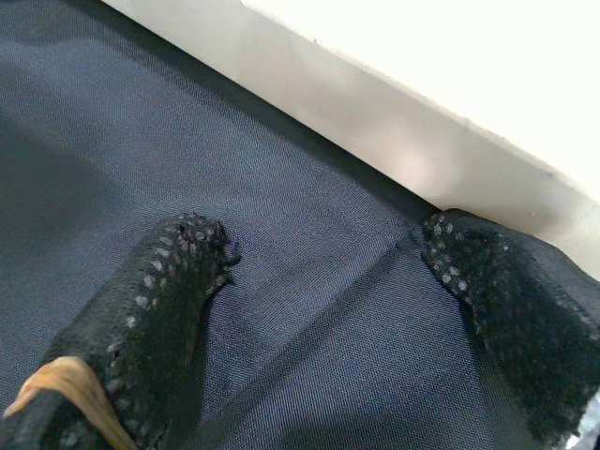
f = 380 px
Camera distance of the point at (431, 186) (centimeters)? 9.2 cm.
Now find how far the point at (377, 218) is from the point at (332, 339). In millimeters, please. 35 mm.
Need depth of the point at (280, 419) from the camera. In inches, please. 3.4 in.
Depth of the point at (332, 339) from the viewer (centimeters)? 9.5 cm.
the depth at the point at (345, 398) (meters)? 0.090 m.
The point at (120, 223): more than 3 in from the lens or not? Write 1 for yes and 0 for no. 1
